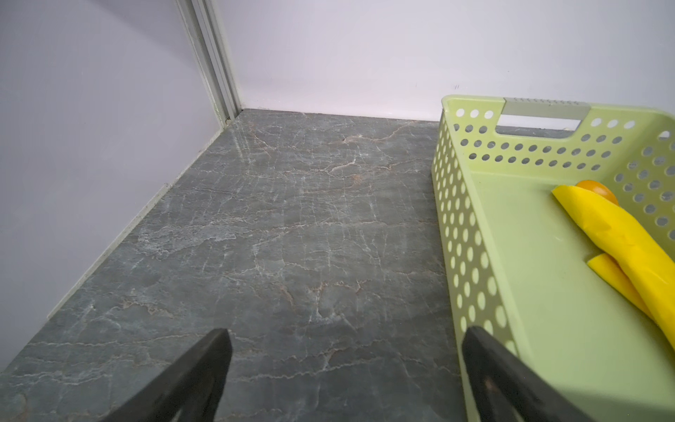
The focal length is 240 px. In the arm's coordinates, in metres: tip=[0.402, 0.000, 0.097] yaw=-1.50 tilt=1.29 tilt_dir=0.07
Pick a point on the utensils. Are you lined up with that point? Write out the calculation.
Utensils: at (598, 188)
Going straight down, the gripper lands at: (340, 396)
Offset right in the image ≈ 0.255 m
Offset up in the image ≈ 0.144 m
Image right, in the arm's axes = (cos(yaw), sin(yaw)) = (cos(-1.50), sin(-1.50)) = (0.071, -0.997)
Image up, in the arm's axes = (-sin(yaw), cos(yaw)) = (0.997, 0.071)
Move = offset right × image right + offset up × image up = 0.255 × (0.071, -0.997) + 0.144 × (0.997, 0.071) = (0.162, -0.244) m
Target = tip + move = (0.402, 0.000) + (0.162, -0.244) = (0.564, -0.244) m
Length of the move = √(0.162² + (-0.244)²) = 0.293 m
Lined up (within 0.02 m)? 0.293 ≥ 0.02, so no
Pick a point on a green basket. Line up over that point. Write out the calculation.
Green basket: at (456, 219)
Going straight down, the gripper lands at: (340, 396)
Offset right in the image ≈ 0.086 m
Offset up in the image ≈ 0.088 m
Image right, in the arm's axes = (cos(yaw), sin(yaw)) = (cos(-1.50), sin(-1.50)) = (0.071, -0.997)
Image up, in the arm's axes = (-sin(yaw), cos(yaw)) = (0.997, 0.071)
Move = offset right × image right + offset up × image up = 0.086 × (0.071, -0.997) + 0.088 × (0.997, 0.071) = (0.094, -0.079) m
Target = tip + move = (0.402, 0.000) + (0.094, -0.079) = (0.496, -0.079) m
Length of the move = √(0.094² + (-0.079)²) = 0.123 m
Already lined up (within 0.02 m)? 0.123 ≥ 0.02, so no
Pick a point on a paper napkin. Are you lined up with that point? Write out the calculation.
Paper napkin: at (621, 241)
Going straight down, the gripper lands at: (340, 396)
Offset right in the image ≈ 0.230 m
Offset up in the image ≈ 0.087 m
Image right, in the arm's axes = (cos(yaw), sin(yaw)) = (cos(-1.50), sin(-1.50)) = (0.071, -0.997)
Image up, in the arm's axes = (-sin(yaw), cos(yaw)) = (0.997, 0.071)
Move = offset right × image right + offset up × image up = 0.230 × (0.071, -0.997) + 0.087 × (0.997, 0.071) = (0.103, -0.223) m
Target = tip + move = (0.402, 0.000) + (0.103, -0.223) = (0.505, -0.223) m
Length of the move = √(0.103² + (-0.223)²) = 0.246 m
Lined up (within 0.02 m)? 0.246 ≥ 0.02, so no
